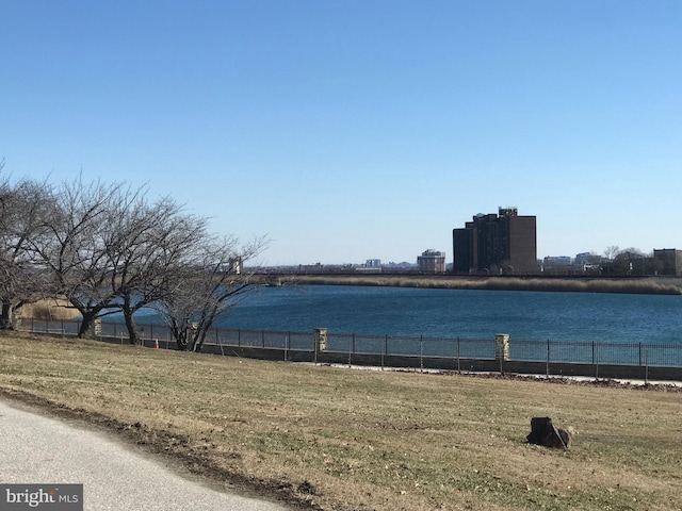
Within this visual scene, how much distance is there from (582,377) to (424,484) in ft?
80.2

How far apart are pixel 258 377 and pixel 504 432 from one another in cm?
871

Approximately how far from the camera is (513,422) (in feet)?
52.6

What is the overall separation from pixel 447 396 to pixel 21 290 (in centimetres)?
1452

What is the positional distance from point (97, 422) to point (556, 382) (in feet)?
71.9

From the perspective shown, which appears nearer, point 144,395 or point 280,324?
point 144,395

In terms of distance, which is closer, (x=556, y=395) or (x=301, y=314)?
(x=556, y=395)

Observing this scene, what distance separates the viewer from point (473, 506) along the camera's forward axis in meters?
7.91

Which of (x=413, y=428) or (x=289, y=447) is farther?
(x=413, y=428)

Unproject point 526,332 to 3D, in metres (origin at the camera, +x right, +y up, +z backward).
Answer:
(15.13, -6.29, -57.53)

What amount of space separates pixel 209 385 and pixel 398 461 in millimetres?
8335

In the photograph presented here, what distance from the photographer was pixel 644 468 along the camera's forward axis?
1213cm

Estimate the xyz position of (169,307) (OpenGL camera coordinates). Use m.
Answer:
(-7.11, -2.15, -29.41)

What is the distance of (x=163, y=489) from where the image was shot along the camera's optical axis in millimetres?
7586

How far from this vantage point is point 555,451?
1259cm

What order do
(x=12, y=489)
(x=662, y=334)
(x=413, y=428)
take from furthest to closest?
(x=662, y=334)
(x=413, y=428)
(x=12, y=489)

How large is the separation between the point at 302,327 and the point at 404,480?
53601mm

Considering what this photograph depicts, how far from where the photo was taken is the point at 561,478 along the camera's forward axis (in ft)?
33.7

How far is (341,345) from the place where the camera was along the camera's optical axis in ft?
141

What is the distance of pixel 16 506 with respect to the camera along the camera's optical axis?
6.92 m

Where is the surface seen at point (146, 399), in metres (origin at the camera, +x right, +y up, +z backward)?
(-3.74, -2.78, -13.59)

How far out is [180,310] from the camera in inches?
1182

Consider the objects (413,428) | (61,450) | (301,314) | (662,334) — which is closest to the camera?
(61,450)
